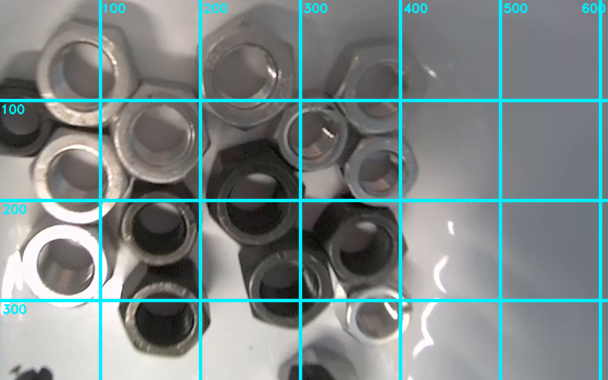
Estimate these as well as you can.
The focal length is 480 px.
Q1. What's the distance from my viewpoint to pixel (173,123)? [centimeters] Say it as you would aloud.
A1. twelve centimetres

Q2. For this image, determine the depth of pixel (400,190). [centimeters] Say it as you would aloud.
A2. fifteen centimetres

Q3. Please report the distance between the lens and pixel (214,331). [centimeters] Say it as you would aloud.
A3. fifteen centimetres

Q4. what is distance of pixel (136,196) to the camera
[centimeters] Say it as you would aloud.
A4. twelve centimetres

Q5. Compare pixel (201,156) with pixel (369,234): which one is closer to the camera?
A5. pixel (201,156)

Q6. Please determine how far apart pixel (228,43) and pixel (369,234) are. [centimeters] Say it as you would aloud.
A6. seven centimetres

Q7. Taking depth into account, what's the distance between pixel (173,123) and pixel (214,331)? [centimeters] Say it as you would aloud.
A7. six centimetres

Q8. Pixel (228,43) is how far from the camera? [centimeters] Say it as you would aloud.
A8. twelve centimetres

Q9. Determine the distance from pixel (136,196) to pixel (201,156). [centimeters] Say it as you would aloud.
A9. two centimetres

